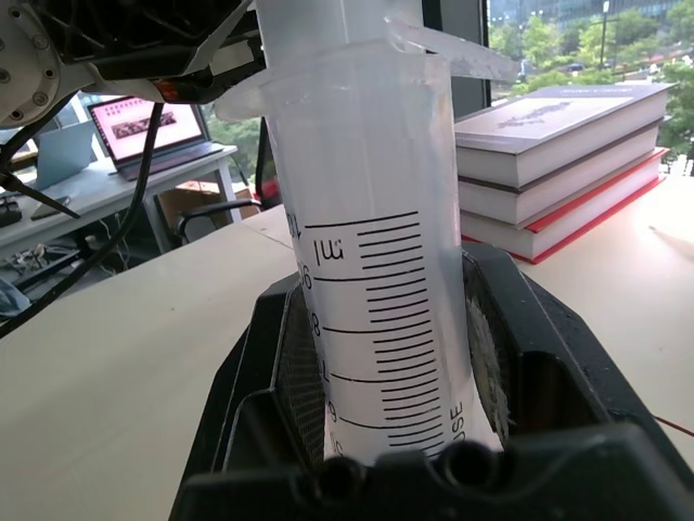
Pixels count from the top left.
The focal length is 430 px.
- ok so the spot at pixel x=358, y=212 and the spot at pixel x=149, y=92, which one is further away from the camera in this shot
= spot at pixel x=149, y=92
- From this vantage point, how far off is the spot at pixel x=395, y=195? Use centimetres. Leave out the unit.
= 7.3
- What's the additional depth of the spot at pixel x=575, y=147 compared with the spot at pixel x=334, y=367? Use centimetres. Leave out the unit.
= 31.4
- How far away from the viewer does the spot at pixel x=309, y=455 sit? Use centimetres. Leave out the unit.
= 7.1
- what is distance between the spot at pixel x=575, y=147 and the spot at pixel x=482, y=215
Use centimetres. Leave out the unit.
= 10.7
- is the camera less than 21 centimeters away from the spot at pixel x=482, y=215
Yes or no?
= No
